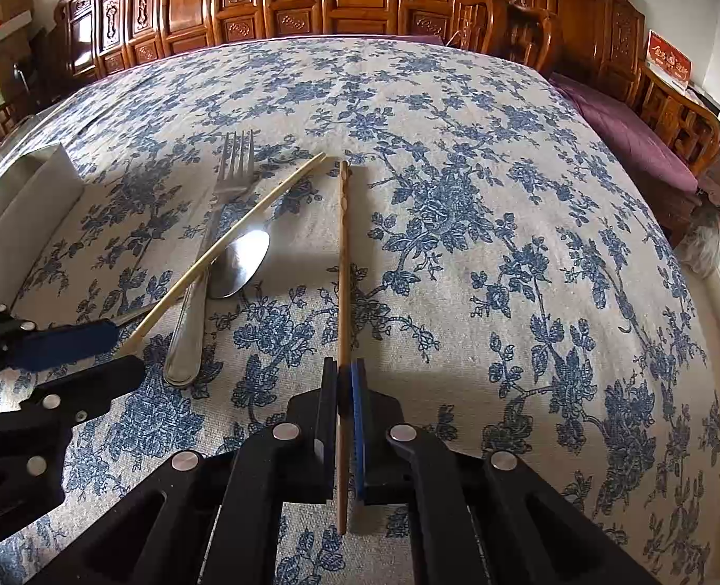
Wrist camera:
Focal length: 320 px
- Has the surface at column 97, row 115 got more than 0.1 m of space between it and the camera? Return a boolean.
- true
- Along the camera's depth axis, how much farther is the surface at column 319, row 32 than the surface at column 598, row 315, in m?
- approximately 0.727 m
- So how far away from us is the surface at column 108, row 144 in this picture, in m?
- approximately 0.251 m
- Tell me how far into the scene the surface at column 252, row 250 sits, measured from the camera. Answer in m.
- approximately 0.151 m
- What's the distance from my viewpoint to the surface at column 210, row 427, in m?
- approximately 0.115 m
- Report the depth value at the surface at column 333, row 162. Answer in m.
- approximately 0.210 m
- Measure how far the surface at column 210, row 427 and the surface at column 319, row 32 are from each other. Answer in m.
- approximately 1.252 m
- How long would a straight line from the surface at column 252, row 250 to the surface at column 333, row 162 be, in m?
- approximately 0.097 m
